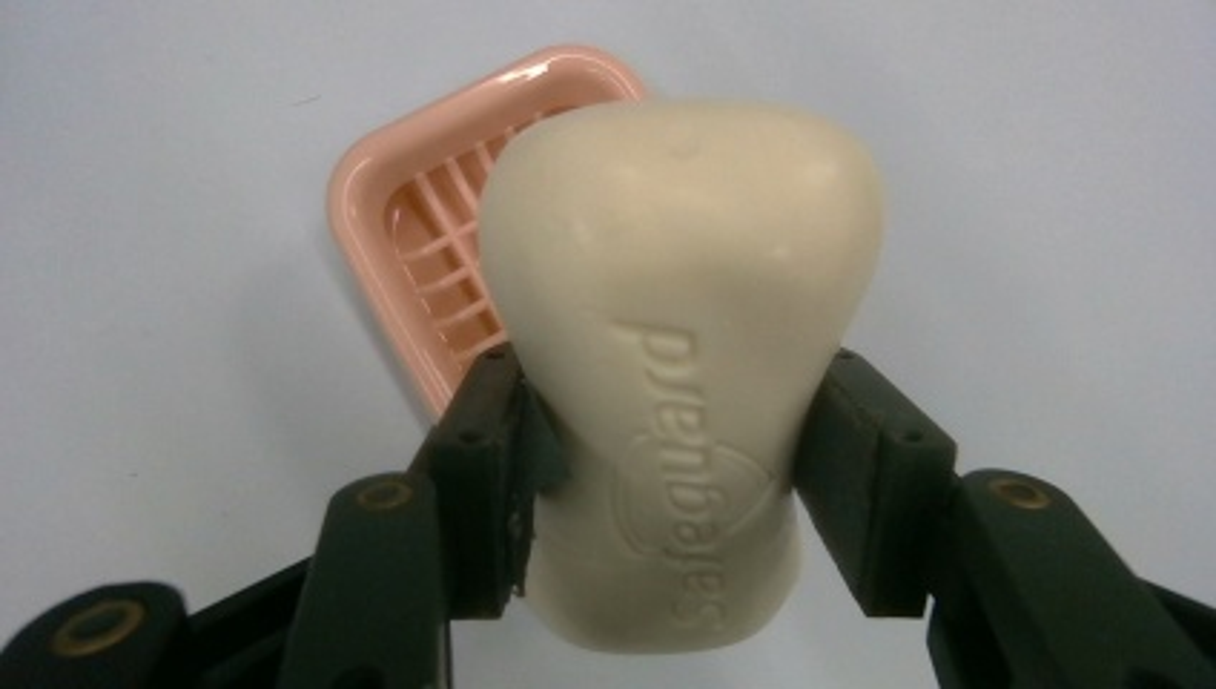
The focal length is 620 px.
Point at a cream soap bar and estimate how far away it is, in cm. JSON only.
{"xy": [681, 216], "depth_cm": 7.4}
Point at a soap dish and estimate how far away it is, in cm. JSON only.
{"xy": [408, 179], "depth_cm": 15.8}
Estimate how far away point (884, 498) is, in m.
0.073
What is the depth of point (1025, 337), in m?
0.197
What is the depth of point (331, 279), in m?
0.173
